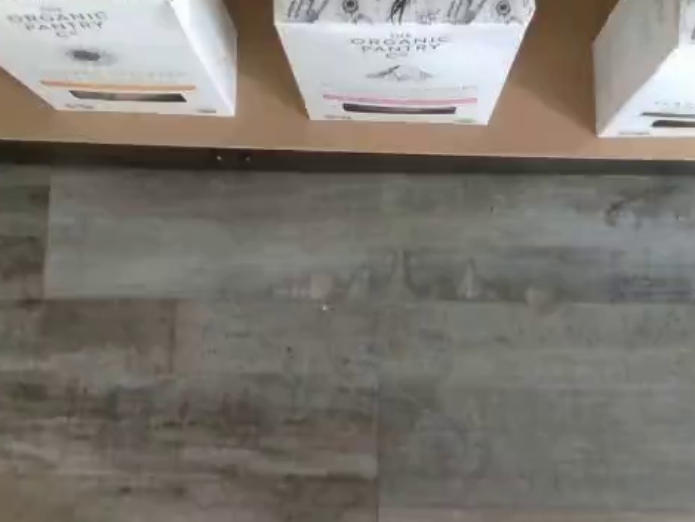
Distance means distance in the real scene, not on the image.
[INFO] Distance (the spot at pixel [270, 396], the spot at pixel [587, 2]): 35.0 centimetres
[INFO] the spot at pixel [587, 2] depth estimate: 59.4 centimetres
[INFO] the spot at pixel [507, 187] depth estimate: 65.7 centimetres
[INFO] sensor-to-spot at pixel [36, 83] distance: 54.4 centimetres
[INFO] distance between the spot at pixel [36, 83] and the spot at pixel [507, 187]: 33.0 centimetres
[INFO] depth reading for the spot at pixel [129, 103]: 57.3 centimetres
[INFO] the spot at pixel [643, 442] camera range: 62.7 centimetres
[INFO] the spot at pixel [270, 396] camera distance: 64.4 centimetres
